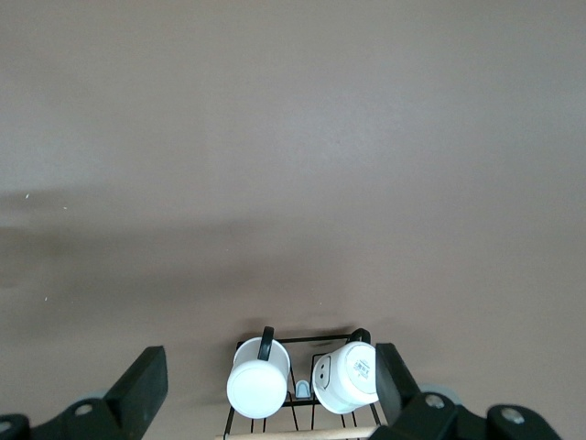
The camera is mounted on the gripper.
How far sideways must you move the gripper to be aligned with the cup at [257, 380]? Best guess: 41 mm left.
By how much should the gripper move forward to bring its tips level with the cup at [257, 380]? 327 mm more.
